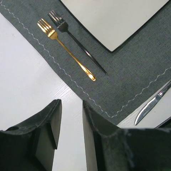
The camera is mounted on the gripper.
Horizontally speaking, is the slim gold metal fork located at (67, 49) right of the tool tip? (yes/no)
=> No
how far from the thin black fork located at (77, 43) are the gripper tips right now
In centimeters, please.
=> Around 24.4 centimeters to the thin black fork located at (77, 43).
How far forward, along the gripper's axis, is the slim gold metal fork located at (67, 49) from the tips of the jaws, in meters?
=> I'd say 0.223 meters.
